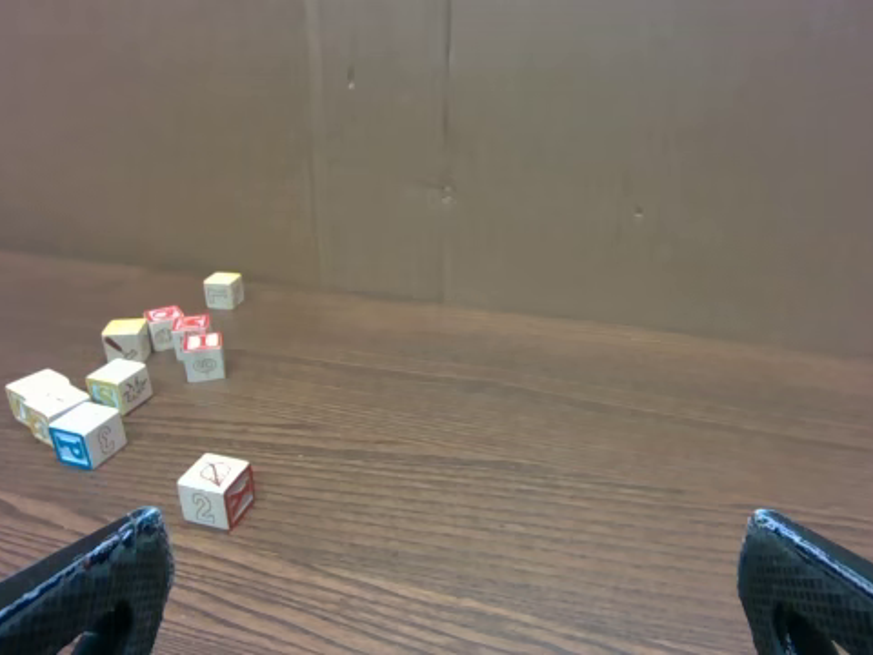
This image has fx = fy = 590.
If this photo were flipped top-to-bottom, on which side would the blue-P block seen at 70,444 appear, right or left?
left

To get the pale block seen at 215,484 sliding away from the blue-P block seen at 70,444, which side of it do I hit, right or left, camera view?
left

